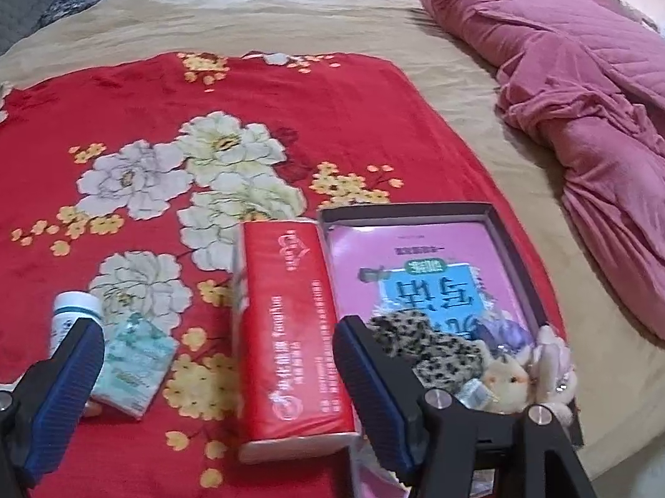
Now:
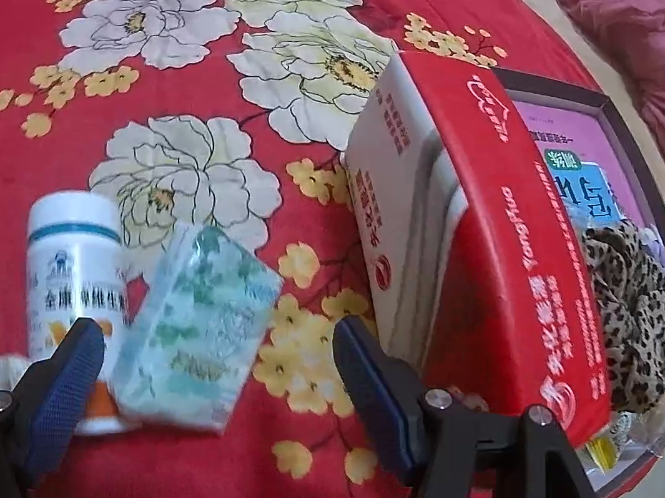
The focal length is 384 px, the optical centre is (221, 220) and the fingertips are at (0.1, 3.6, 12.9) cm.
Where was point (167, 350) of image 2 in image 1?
[110, 365]
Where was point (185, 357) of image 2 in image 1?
[118, 370]
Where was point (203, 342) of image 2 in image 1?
[129, 365]
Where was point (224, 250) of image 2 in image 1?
[142, 324]
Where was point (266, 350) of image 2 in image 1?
[170, 382]
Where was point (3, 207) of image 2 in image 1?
[38, 295]
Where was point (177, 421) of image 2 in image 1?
[112, 402]
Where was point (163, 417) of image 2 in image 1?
[105, 397]
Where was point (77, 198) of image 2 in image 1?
[81, 295]
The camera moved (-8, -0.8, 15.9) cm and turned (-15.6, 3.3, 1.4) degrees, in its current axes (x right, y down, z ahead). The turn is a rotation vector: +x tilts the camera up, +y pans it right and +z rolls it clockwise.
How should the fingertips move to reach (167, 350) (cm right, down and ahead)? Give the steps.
In image 1: (110, 365)
Lens distortion: too large to triangulate
Depth by eye: about 12.8 cm
Right of the camera: about -1.9 cm
Down from the camera: about 4.5 cm
From the fingertips = (right, down, depth) - fingertips = (-1.9, 4.5, 12.8) - (0.1, 3.6, 12.9) = (-2.0, 0.9, -0.1) cm
Would the fingertips close on that exact spot? yes
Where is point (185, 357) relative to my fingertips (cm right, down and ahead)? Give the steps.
In image 1: (118, 370)
Lens distortion: too large to triangulate
Depth by eye: about 13.1 cm
Right of the camera: about -1.3 cm
Down from the camera: about 4.9 cm
From the fingertips = (right, down, depth) - fingertips = (-1.3, 4.9, 13.1) - (0.1, 3.6, 12.9) = (-1.4, 1.3, 0.2) cm
Would the fingertips close on that exact spot? maybe
